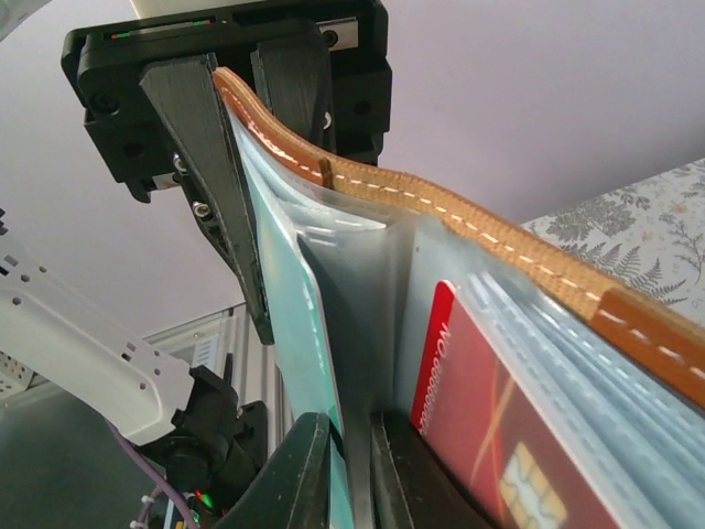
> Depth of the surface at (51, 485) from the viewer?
about 58.6 cm
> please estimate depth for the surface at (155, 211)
about 64.1 cm
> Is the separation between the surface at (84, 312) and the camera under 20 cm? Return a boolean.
false
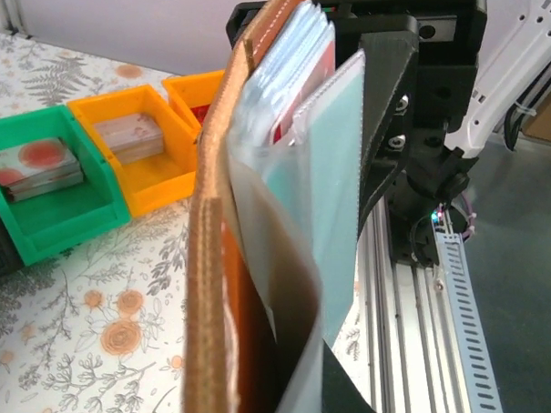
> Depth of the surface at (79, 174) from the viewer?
about 52.6 cm
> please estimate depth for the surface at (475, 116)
about 45.7 cm
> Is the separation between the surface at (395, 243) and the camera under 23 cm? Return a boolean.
false
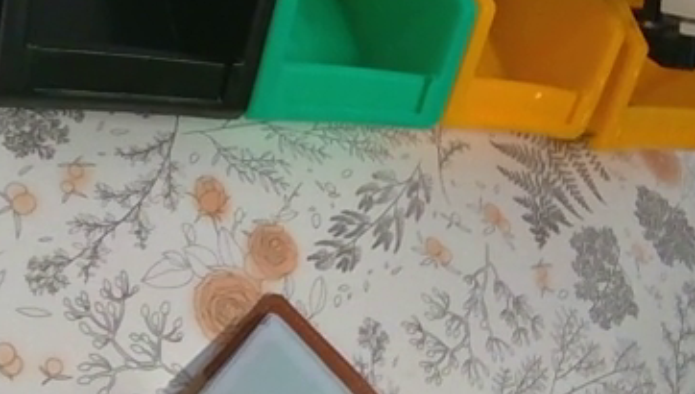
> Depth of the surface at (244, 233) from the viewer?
about 39.4 cm
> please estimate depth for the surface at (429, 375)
about 42.4 cm
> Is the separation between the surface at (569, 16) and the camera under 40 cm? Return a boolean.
false
